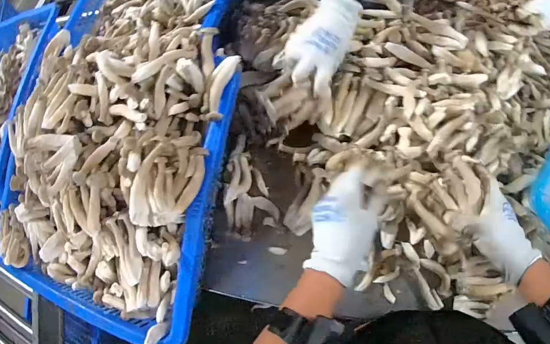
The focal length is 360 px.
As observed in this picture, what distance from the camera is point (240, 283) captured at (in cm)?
66.7

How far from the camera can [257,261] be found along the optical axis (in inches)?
26.13

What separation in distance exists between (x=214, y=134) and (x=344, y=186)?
0.221m

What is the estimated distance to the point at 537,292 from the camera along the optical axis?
12.44 inches

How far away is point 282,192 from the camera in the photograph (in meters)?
0.703

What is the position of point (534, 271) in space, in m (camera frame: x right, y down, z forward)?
(0.291, 0.119, 0.325)

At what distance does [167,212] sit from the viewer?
510mm

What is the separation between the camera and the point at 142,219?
50.8cm

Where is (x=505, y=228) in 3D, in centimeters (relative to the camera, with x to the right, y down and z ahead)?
(27.3, 7.1, 36.6)

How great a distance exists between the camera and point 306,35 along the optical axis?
1.718 feet

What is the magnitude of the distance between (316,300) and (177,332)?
0.229m

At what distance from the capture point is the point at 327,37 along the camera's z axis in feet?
1.682

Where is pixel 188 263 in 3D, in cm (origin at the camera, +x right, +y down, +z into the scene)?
(-12.8, 12.6, 49.3)

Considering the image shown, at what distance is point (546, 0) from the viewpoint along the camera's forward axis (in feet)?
1.490
